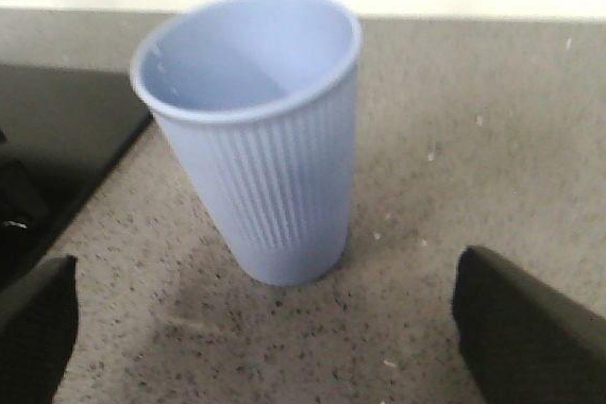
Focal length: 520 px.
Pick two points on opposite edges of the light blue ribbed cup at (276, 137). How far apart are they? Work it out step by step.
Physical size: about 7.0 cm
Endpoints: (163, 131), (354, 142)
Size in pixels = sqrt((354 - 163)^2 + (142 - 131)^2) = 191 px
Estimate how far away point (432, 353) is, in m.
0.202
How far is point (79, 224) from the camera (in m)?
0.288
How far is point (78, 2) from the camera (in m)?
0.512
